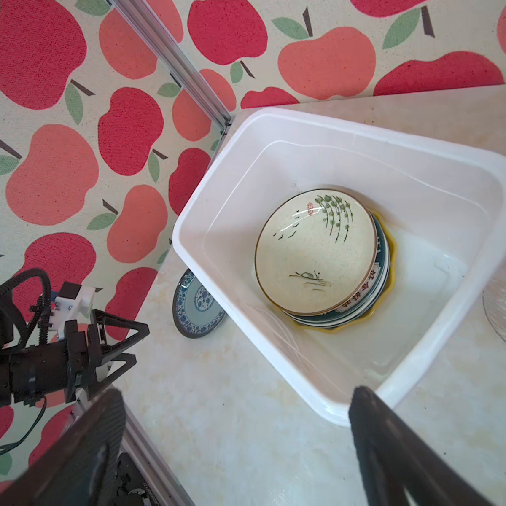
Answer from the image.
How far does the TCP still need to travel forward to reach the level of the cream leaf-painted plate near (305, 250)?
Approx. 12.5 inches

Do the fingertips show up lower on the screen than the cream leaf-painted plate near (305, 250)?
Yes

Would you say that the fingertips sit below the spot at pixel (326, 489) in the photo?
No

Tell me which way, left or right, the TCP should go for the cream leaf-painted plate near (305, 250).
Right

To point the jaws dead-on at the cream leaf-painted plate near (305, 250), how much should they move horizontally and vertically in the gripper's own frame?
Right 4.3 inches, down 4.6 inches

